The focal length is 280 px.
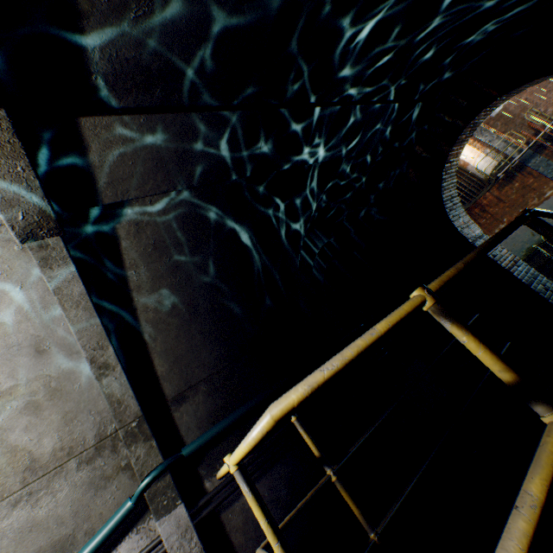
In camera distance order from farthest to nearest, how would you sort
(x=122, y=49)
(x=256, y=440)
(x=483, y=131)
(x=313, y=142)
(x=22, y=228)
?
(x=483, y=131) > (x=313, y=142) > (x=22, y=228) > (x=122, y=49) > (x=256, y=440)

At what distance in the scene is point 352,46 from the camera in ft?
9.84

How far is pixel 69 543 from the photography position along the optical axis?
252cm

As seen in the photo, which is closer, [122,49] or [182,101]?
[122,49]

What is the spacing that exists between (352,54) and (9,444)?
5377 millimetres

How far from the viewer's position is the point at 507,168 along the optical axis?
50.9 feet

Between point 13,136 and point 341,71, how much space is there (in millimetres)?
3296

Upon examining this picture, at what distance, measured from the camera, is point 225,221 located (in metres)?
3.84

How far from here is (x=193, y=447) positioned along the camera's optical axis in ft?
10.0

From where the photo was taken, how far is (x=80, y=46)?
5.98ft

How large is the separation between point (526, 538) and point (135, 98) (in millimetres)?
3172

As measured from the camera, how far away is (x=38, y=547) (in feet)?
8.06

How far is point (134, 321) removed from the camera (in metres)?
3.35

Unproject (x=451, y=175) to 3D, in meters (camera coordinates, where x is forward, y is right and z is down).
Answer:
(6.39, 4.04, -2.33)

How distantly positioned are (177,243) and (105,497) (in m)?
2.76

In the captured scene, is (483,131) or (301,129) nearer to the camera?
(301,129)

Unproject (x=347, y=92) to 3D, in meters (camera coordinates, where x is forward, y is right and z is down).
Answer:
(3.71, 0.96, -2.48)

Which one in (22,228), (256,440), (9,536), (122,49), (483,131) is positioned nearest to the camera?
(256,440)

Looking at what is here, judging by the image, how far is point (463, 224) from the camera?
6.46 m

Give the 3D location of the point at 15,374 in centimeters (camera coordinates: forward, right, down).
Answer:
(275, -259, 98)

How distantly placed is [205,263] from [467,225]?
20.4ft

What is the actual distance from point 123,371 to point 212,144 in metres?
2.65

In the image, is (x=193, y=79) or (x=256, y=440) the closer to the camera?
(x=256, y=440)
